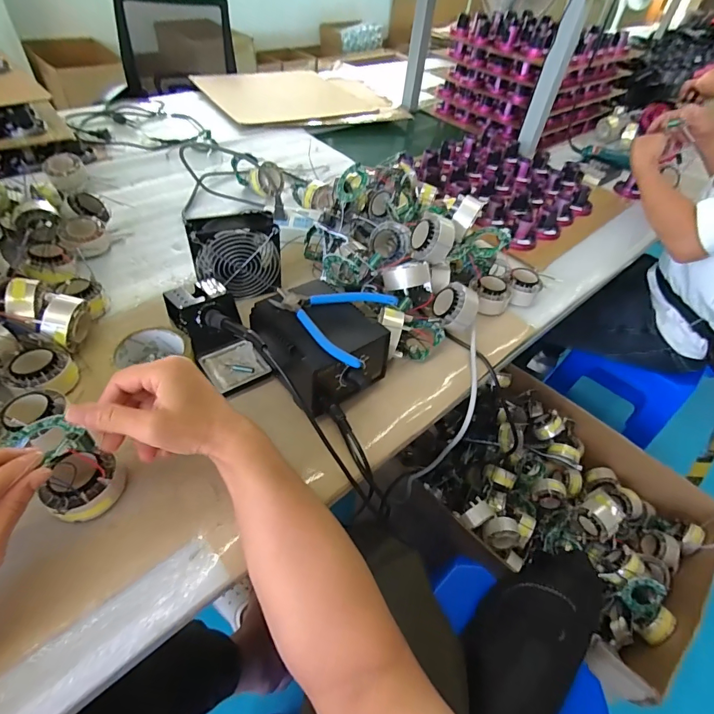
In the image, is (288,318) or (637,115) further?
(637,115)

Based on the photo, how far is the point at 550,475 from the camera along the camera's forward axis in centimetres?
94.4

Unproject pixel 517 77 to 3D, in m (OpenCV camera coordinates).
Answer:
(0.454, -0.788, 1.152)

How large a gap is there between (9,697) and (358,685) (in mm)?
258

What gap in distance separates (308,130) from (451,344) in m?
0.858

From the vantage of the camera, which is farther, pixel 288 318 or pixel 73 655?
pixel 288 318

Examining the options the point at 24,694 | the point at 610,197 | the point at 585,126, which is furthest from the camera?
the point at 585,126

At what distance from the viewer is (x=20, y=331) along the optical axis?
1.592ft

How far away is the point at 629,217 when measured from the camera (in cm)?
88.2

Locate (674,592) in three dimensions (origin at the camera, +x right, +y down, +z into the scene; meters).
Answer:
(0.612, 0.454, 0.787)

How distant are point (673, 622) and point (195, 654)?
807 mm

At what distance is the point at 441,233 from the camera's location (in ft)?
1.863

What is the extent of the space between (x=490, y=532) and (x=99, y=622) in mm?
640

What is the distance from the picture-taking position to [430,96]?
1.360m

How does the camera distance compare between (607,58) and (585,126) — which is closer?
(607,58)

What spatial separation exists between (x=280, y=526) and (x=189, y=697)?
1.728 feet

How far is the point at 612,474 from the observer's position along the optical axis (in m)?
0.958

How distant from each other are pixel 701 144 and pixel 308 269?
996mm

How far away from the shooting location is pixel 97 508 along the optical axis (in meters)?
0.384

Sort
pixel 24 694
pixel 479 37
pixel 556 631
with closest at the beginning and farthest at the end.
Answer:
pixel 24 694
pixel 556 631
pixel 479 37

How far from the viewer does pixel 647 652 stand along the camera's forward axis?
720 millimetres

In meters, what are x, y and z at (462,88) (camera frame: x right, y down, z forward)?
(0.330, -0.837, 1.272)

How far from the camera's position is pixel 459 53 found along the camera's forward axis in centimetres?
124.5
